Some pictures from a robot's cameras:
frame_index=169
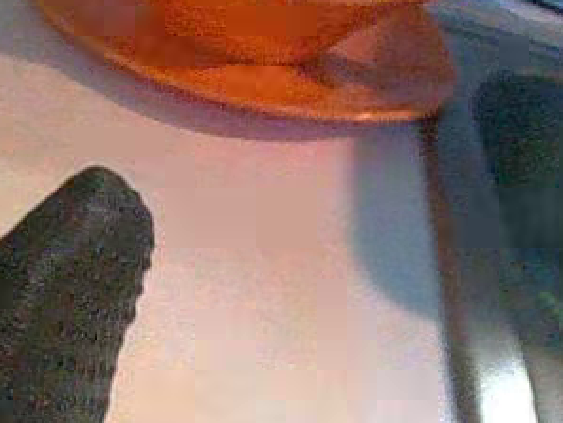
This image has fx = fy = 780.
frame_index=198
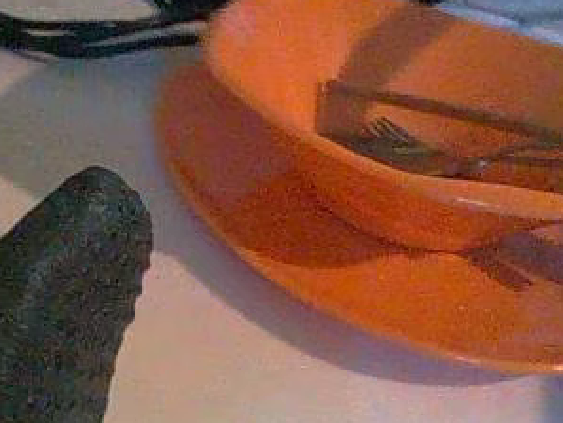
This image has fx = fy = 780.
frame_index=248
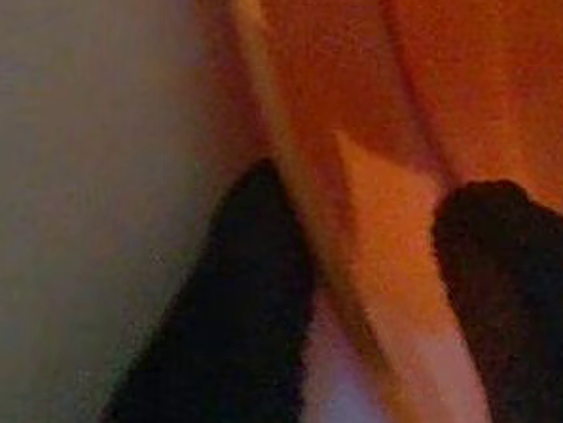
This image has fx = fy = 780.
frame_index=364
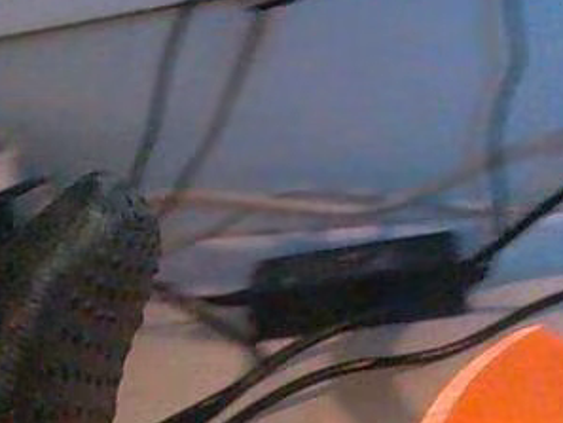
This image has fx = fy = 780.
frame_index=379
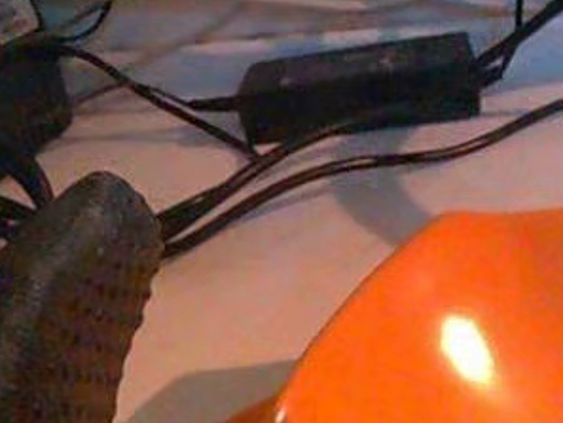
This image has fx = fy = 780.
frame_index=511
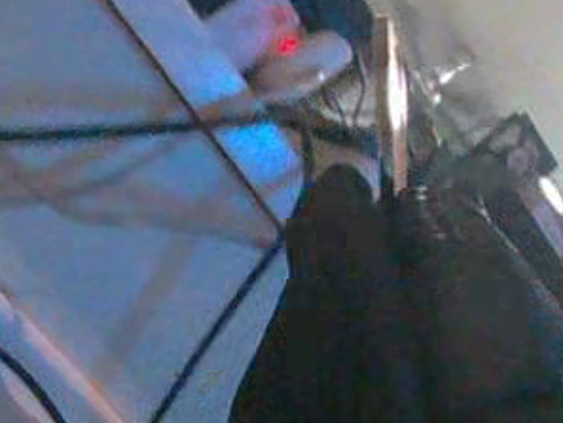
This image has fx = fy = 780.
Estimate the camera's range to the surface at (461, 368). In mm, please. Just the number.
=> 64
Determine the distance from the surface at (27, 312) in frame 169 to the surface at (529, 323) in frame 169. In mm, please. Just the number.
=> 220
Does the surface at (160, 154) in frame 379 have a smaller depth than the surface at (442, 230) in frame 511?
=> No.
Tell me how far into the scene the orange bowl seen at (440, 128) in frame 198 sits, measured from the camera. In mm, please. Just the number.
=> 342
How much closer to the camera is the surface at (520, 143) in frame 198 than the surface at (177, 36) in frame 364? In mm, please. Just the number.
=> 167
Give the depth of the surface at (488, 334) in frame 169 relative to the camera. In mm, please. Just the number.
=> 245
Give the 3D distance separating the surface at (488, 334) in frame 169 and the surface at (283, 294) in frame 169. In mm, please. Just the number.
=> 67
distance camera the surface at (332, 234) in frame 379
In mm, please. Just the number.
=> 335
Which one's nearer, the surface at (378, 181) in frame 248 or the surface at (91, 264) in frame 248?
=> surface at (91, 264) in frame 248
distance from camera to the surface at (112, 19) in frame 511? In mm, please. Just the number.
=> 434
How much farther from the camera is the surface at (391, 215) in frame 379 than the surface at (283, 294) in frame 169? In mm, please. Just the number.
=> 97
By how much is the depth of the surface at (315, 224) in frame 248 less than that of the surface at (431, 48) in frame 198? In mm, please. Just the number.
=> 285
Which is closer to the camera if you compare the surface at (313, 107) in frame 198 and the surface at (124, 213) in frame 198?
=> surface at (124, 213) in frame 198
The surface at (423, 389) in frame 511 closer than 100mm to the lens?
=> Yes.
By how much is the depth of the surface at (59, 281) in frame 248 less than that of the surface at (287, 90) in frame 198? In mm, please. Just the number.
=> 255
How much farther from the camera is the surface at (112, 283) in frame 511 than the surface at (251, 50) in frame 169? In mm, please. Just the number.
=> 139
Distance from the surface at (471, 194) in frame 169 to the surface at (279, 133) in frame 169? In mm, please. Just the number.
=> 86
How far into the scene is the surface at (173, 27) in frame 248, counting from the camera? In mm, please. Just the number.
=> 99
